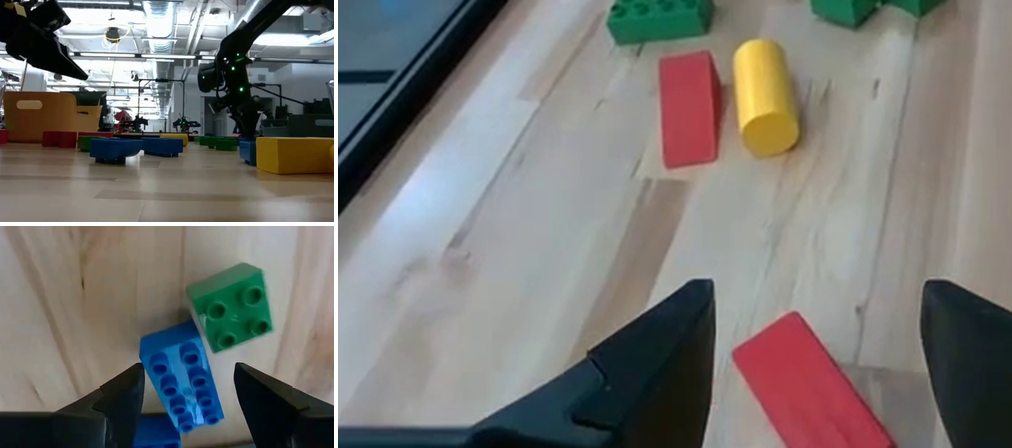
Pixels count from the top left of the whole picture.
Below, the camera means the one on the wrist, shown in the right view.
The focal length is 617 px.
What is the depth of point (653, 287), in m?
0.29
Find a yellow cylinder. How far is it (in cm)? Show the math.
Location: (762, 96)
Endpoints: (735, 103), (793, 92)
Size in pixels = sqrt((793 - 735)**2 + (103 - 92)**2) = 59 px
Real size ~ 3.0 cm
Distance from the camera = focal length * real size / size in pixels = 617 * 3.0 / 59 = 31.4 cm
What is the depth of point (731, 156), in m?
0.33
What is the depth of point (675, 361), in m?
0.08
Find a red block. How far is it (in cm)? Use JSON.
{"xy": [815, 407], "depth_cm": 20.5}
